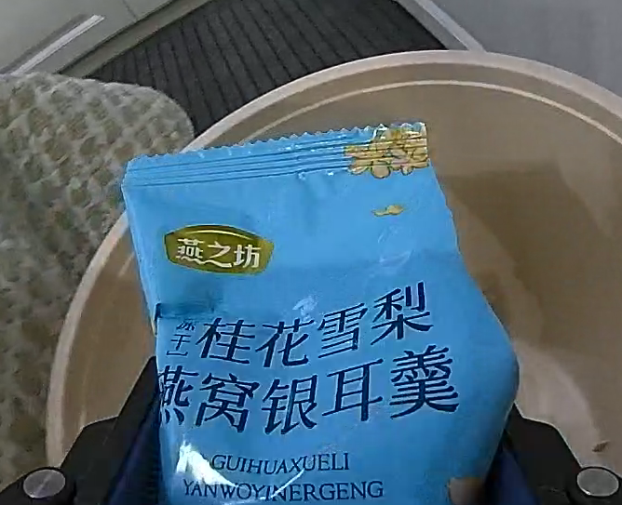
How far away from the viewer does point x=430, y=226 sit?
approx. 11.6 centimetres
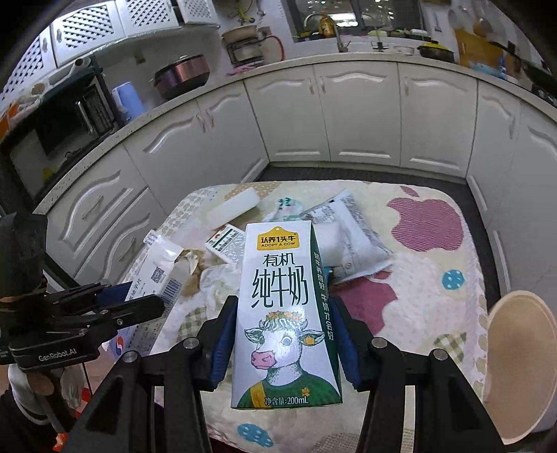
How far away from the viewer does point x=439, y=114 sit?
approx. 74.2 centimetres
